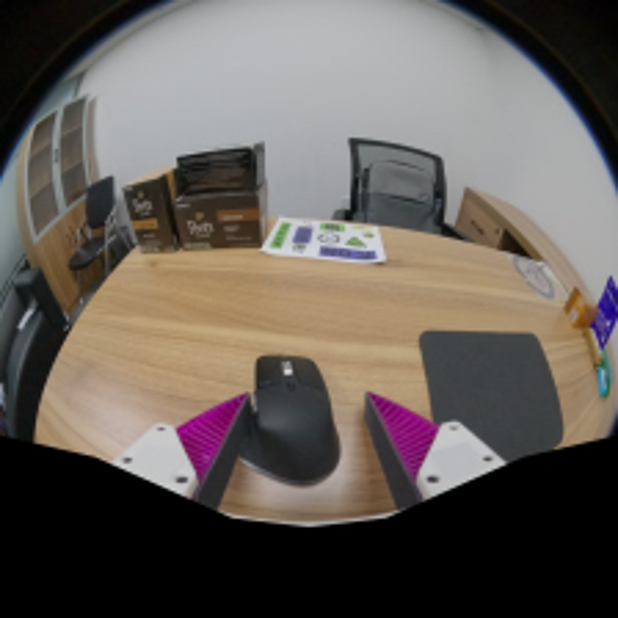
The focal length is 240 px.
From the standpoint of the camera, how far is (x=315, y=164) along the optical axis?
132.9 cm

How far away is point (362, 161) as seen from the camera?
788 mm

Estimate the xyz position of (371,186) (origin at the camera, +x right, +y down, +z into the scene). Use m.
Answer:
(0.211, -0.416, 0.733)

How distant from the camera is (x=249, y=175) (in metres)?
0.304

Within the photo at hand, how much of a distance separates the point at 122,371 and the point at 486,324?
486 millimetres

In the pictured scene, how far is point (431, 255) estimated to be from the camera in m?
0.400

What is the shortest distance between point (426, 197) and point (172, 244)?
830 millimetres

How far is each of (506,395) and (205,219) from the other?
0.492m

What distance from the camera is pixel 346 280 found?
1.098 feet

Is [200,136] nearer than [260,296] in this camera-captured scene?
No

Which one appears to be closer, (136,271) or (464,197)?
(136,271)

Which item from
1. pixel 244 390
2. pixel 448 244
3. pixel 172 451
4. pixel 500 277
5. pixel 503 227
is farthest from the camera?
pixel 503 227

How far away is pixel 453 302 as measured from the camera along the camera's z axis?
1.021 ft

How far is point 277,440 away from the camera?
0.150 m

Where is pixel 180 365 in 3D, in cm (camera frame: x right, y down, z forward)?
(-13.8, 6.1, 22.7)

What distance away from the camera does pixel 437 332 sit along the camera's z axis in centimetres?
26.6

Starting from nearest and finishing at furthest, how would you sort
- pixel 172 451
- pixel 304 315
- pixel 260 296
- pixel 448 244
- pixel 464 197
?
1. pixel 172 451
2. pixel 304 315
3. pixel 260 296
4. pixel 448 244
5. pixel 464 197

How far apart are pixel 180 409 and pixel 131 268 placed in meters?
0.309

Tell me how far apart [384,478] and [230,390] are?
163mm

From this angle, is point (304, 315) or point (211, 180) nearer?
point (304, 315)

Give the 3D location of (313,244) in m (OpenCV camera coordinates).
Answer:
(0.006, -0.108, 0.401)

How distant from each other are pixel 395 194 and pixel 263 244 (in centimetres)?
61.0

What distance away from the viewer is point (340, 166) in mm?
1329
